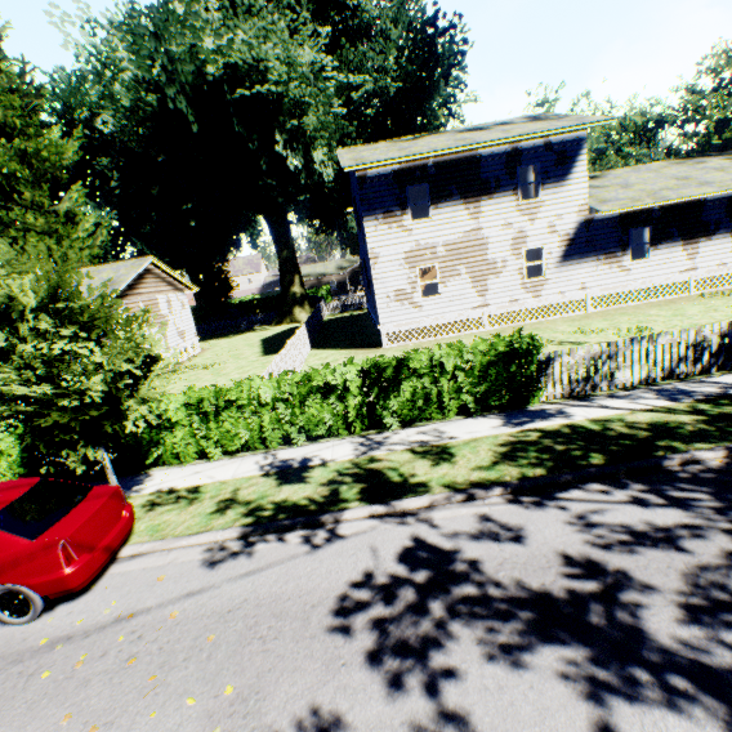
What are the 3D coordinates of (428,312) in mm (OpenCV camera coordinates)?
(3001, -2535, 20005)

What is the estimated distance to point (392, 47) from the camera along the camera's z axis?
29.1 meters

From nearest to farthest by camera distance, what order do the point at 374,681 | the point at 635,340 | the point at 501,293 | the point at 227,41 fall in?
1. the point at 374,681
2. the point at 635,340
3. the point at 501,293
4. the point at 227,41

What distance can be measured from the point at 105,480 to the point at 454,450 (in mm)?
8493

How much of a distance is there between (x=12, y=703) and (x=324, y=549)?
12.9 feet

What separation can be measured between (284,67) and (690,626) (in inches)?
1187

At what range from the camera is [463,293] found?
19.9 m

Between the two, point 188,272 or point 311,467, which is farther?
point 188,272

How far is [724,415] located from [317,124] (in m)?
28.3

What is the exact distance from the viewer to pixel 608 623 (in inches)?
171

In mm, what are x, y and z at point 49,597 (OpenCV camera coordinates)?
(-4490, 3291, 5674)

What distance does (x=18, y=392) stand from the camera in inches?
238

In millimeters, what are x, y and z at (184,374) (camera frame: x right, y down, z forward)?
(-10113, 509, 22852)

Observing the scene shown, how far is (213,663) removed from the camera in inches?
181

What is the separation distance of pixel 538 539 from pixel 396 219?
52.8ft

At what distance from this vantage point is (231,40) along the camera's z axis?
77.3ft

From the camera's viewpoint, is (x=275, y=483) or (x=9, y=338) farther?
(x=275, y=483)

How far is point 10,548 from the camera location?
5563mm

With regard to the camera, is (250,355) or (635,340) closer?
(635,340)

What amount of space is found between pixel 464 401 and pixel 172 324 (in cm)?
2297

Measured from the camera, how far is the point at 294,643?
469cm

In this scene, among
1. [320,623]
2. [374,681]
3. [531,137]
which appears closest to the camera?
[374,681]

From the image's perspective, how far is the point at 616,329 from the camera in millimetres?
16482
